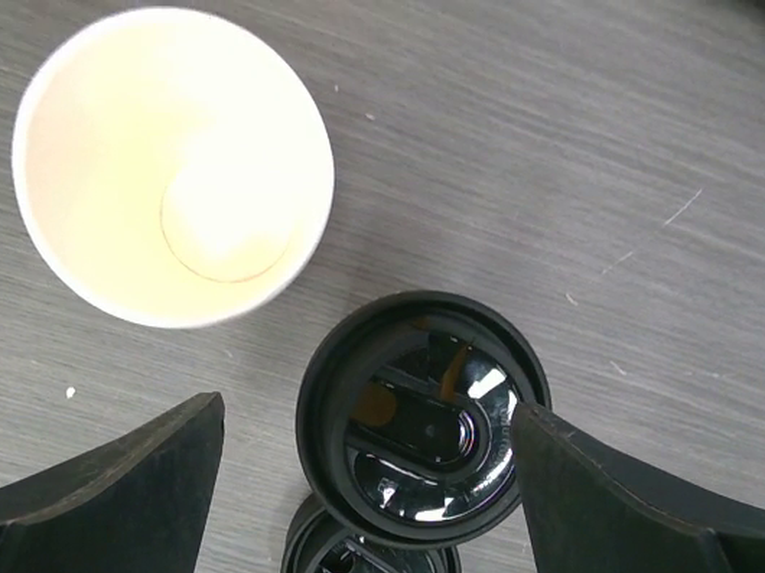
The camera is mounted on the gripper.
Distance between end-effector fingertips and the black-lidded white paper cup at column 419, row 419?
Answer:
approximately 36 millimeters
